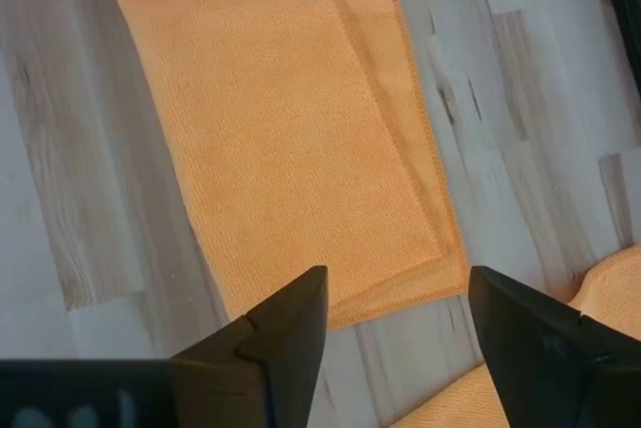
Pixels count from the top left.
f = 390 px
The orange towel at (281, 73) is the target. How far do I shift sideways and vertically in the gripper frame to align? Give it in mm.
left by 62 mm, then up by 51 mm
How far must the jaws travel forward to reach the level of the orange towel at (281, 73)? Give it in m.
0.166 m
